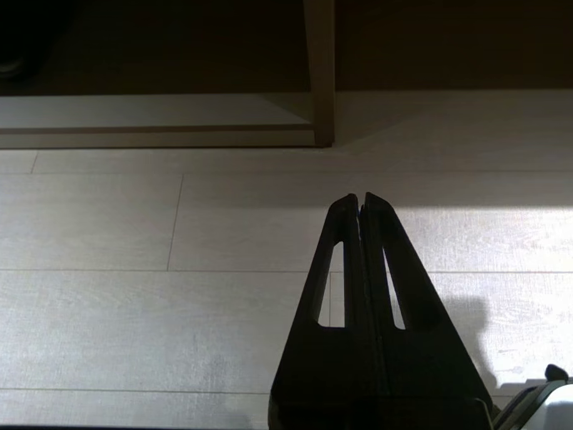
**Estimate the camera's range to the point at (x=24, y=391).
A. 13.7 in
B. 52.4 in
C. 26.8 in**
C.

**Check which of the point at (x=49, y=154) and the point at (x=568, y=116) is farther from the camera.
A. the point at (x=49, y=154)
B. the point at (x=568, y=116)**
A.

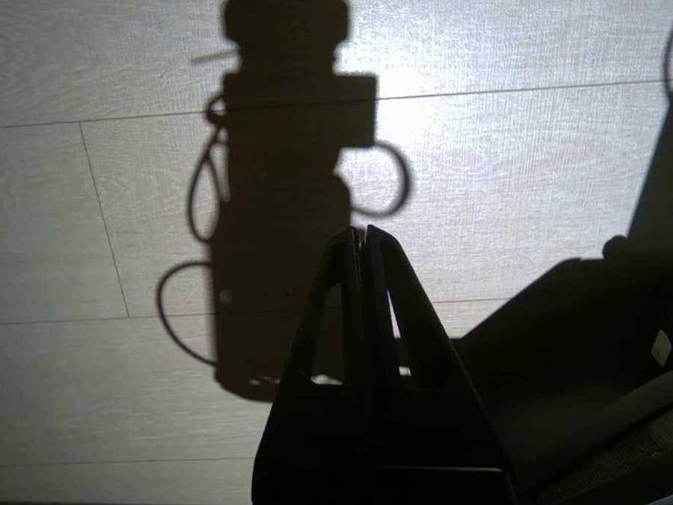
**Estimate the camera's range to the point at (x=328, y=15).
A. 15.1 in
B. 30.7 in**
A.

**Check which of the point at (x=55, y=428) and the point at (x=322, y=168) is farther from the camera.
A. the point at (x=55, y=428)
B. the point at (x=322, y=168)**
A.

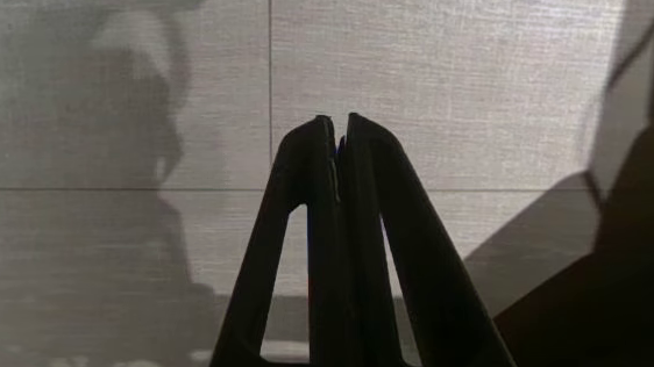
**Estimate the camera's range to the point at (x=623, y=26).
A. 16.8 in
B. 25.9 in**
A.

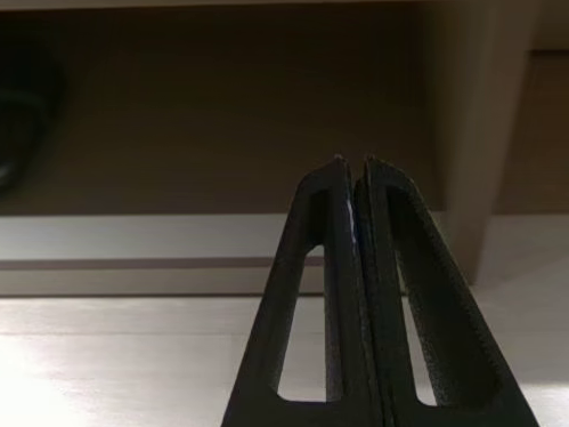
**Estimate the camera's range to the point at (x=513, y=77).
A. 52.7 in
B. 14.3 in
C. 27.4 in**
C.

